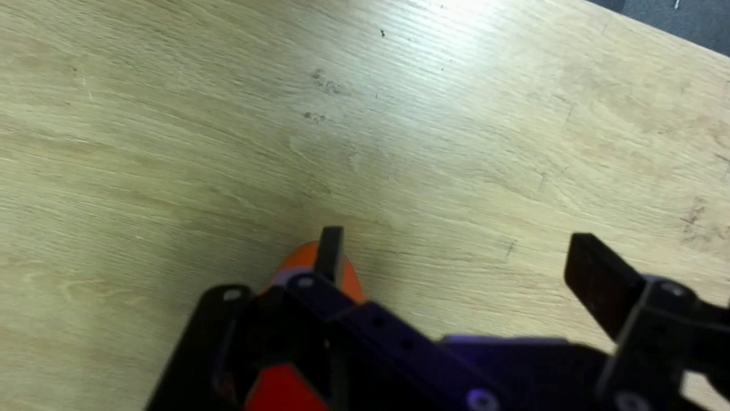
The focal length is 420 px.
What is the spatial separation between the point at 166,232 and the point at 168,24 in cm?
15.8

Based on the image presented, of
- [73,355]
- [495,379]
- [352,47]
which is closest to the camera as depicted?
[495,379]

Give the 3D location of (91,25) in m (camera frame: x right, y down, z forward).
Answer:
(-0.199, -0.130, 0.301)

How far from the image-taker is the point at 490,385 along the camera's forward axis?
7.2 cm

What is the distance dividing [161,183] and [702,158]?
1.472ft

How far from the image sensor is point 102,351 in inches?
14.09

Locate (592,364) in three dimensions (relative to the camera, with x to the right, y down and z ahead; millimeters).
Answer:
(48, 34, 89)

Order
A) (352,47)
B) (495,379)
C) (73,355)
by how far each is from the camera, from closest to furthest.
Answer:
(495,379) → (352,47) → (73,355)

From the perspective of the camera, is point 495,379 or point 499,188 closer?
point 495,379

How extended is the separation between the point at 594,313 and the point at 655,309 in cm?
4.3

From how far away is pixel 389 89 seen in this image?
0.326 m

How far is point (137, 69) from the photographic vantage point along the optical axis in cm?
31.0

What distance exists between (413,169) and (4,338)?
368 millimetres

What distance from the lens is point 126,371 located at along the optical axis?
36.3 centimetres

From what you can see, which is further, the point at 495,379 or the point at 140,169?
the point at 140,169

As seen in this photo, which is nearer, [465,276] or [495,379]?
[495,379]

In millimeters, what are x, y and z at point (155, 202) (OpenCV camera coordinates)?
(-169, -3, 332)

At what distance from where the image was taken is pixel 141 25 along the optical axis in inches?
11.97

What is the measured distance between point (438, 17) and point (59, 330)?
40.0cm

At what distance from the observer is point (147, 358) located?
0.362 meters

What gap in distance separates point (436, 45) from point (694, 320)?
0.881 ft

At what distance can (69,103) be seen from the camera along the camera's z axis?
311 mm

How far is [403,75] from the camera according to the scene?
1.065 ft
